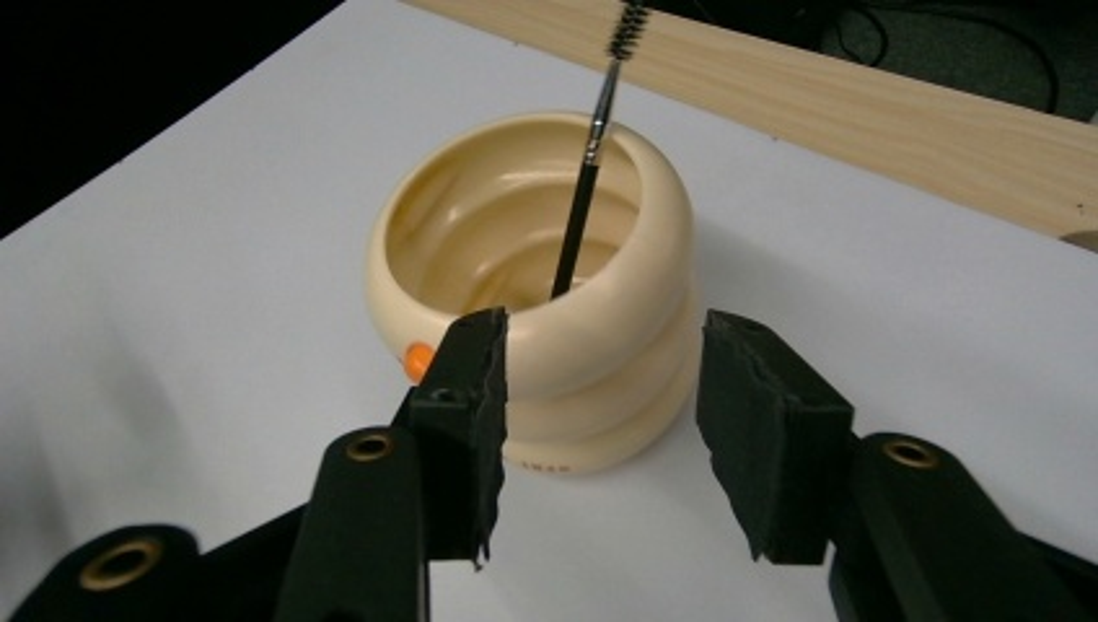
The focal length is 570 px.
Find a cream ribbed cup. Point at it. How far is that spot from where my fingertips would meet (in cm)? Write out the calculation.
Where the fingertips would meet: at (592, 343), depth ≈ 11.2 cm
Cream ribbed cup: at (604, 343), depth ≈ 14.6 cm
Ahead = object depth - fingertip depth = 14.6 - 11.2 = 3.4 cm
Right of the fingertips ≈ 0.6 cm
Down from the fingertips ≈ 0.2 cm
Total distance = √(ahead² + right² + down²) = √(3.4² + 0.6² + 0.2²) = 3.5 cm
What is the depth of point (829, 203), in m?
0.26
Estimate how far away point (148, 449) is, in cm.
27.8
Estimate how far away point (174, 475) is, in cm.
26.6
